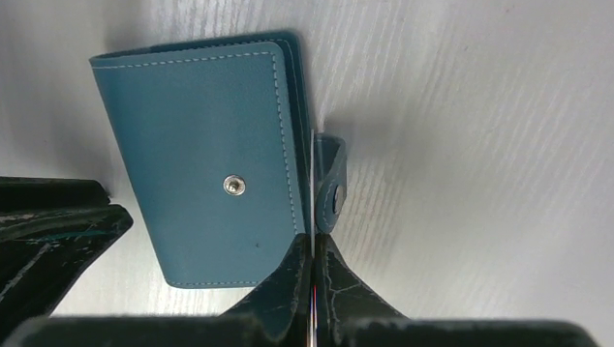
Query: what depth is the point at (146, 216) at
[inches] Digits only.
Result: 7.1
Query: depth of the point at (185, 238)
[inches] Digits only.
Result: 7.1
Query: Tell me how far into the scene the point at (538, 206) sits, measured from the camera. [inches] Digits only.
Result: 6.8
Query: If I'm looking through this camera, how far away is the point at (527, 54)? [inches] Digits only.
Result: 5.8
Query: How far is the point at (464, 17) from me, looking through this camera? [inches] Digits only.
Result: 5.8
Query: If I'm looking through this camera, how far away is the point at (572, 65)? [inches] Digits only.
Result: 5.8
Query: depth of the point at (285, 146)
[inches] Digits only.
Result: 6.1
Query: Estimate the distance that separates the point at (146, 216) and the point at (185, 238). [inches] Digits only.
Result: 0.7
